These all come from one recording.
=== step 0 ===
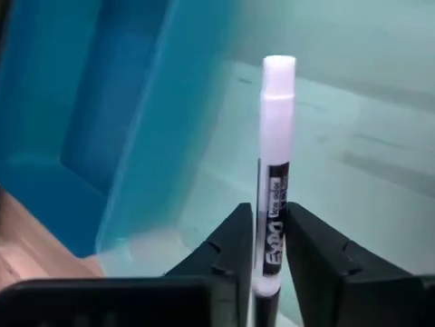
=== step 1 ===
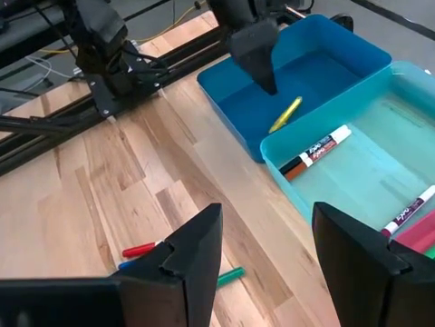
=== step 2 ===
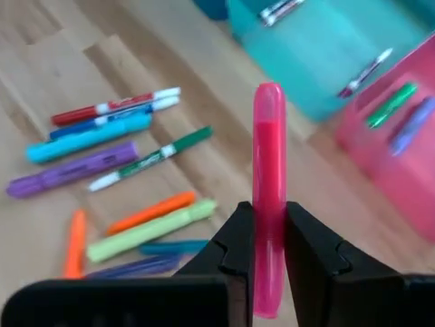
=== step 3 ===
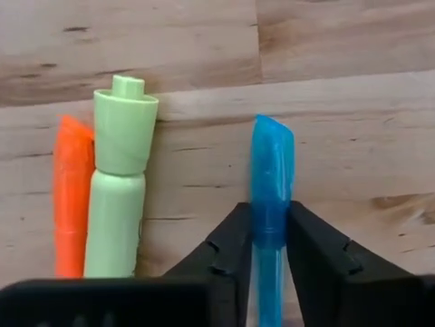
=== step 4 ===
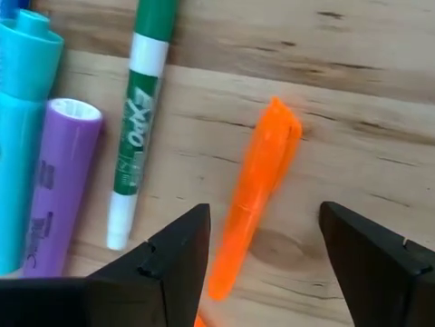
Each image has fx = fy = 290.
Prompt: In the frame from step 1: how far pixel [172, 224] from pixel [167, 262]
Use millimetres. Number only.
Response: 364

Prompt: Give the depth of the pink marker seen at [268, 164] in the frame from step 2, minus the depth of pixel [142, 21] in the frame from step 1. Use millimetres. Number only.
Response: -2375

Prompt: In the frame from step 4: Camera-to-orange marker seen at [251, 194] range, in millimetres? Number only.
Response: 107

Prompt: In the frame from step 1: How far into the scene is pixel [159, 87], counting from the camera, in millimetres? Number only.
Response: 584

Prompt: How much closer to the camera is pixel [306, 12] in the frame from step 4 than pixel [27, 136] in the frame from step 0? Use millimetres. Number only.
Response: 225

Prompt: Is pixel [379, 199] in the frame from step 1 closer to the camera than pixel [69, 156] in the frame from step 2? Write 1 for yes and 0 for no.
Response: 0

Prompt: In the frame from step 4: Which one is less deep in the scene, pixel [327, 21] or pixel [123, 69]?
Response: pixel [327, 21]

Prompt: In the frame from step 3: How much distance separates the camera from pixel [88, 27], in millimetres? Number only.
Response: 84

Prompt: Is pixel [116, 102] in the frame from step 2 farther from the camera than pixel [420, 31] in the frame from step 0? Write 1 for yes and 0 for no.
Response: 1

